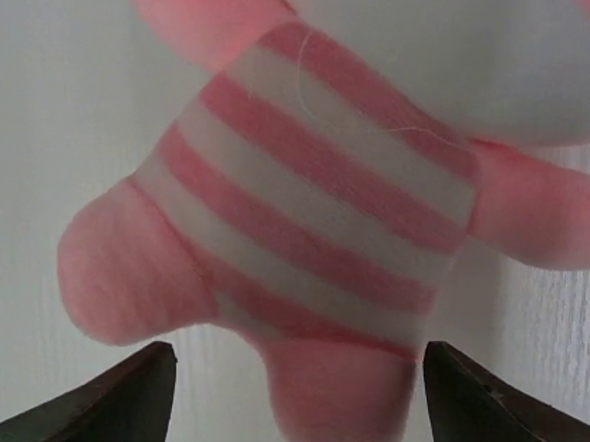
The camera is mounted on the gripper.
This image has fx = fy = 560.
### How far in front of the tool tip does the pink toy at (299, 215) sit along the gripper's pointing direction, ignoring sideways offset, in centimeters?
1.0 cm

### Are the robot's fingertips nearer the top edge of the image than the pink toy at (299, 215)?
no

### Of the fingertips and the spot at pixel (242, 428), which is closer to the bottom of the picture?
the spot at pixel (242, 428)

